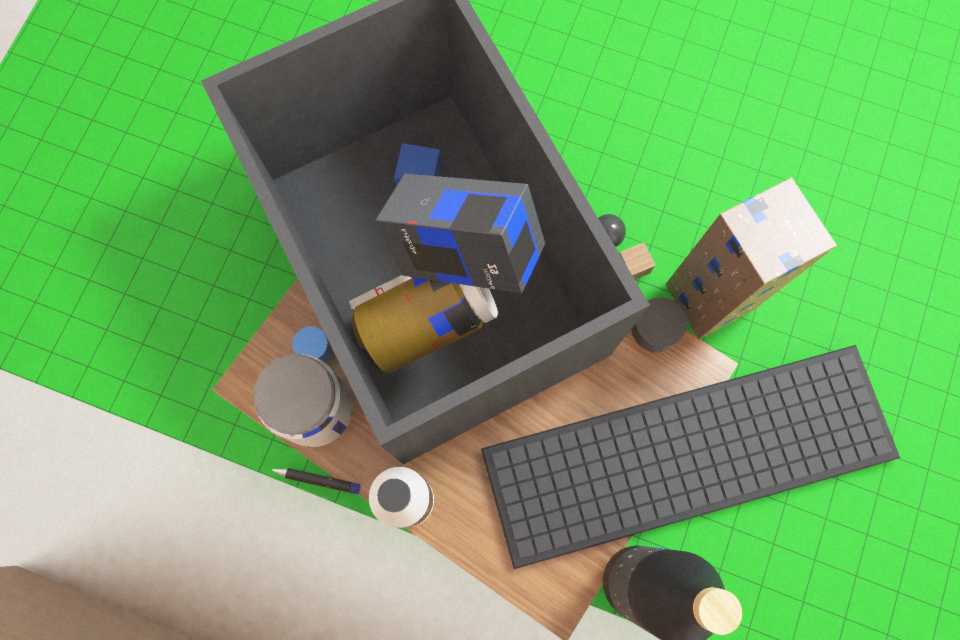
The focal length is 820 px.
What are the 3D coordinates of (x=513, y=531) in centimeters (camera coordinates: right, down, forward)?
(3.5, 22.2, 86.4)

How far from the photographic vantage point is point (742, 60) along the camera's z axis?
1.019 metres

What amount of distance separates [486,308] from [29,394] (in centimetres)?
120.4

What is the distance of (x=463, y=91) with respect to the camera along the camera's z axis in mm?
930

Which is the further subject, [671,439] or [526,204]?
[671,439]

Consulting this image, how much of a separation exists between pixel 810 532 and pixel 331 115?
688mm

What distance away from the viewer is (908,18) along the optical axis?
3.392 feet

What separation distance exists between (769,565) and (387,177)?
0.607m

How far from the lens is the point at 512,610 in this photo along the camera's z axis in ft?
4.874

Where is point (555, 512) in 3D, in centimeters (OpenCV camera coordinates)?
(8.0, 20.3, 86.9)

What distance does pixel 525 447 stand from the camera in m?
0.889

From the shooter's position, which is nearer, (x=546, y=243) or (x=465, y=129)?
(x=546, y=243)

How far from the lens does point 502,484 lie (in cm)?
87.6

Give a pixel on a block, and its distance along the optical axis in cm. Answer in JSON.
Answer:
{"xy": [638, 260], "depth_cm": 92.4}

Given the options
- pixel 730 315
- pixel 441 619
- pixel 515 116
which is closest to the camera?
pixel 515 116

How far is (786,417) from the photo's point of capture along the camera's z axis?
894 mm

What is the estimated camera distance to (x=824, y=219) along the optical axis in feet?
3.178

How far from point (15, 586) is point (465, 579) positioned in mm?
757

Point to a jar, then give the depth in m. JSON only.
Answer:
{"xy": [303, 400], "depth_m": 0.801}
